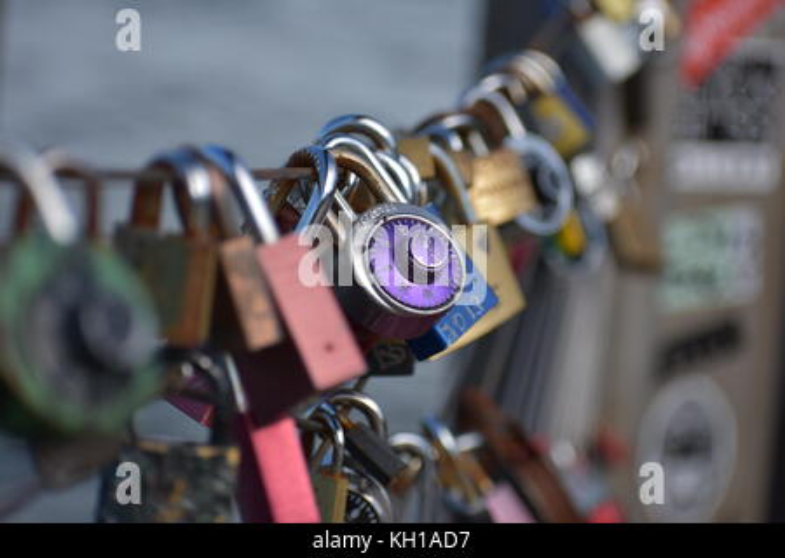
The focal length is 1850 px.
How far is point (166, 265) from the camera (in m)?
0.55
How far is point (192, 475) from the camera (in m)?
0.60
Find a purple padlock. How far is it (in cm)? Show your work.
Position in the image: (395, 257)
Opposite edges: (354, 149), (421, 333)
Apparent span = √((421 - 354)² + (333 - 149)²) = 196 px
True span ≈ 6.5 cm
Depth = focal length × true span / apparent span = 1850 × 6.5 / 196 = 61.4 cm
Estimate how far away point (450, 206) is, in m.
0.73
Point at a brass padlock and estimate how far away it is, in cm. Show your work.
Position in the image: (478, 253)
Opposite edges: (438, 145), (499, 325)
Apparent span = √((499 - 438)² + (325 - 145)²) = 190 px
True span ≈ 7.2 cm
Depth = focal length × true span / apparent span = 1850 × 7.2 / 190 = 70.1 cm
